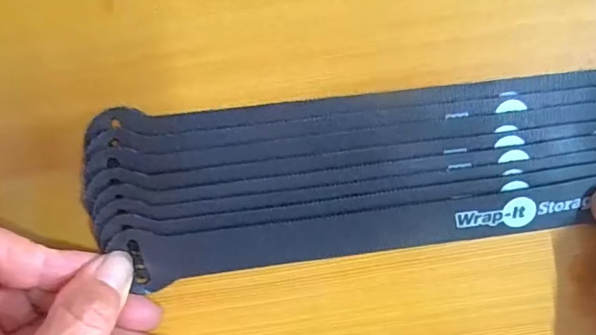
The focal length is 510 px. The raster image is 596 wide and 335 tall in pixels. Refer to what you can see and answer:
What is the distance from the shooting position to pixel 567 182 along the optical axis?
0.595 ft

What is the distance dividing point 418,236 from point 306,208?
0.044 metres

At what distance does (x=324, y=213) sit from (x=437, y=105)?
0.059m

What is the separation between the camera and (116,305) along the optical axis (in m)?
0.185

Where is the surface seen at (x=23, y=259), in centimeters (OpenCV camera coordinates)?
(-9.4, 3.2, 18.4)

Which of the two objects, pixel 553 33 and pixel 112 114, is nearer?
pixel 553 33

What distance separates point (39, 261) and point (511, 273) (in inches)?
6.95

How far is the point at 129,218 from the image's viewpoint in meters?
0.199

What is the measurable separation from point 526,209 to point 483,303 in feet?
0.136

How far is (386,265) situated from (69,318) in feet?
0.372

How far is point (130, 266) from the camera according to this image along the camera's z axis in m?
0.202

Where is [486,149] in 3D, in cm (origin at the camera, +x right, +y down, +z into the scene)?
(7.1, -0.7, 18.4)

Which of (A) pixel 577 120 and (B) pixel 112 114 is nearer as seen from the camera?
(A) pixel 577 120

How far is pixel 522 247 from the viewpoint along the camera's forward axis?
0.627 feet

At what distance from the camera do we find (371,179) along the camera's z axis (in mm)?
187

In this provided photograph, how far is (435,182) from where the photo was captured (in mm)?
186

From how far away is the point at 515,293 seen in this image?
0.192 meters

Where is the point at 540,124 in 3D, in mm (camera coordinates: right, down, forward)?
(90, -16, 182)

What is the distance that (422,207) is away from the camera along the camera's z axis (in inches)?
7.34

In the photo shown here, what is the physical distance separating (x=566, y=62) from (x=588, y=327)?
106mm
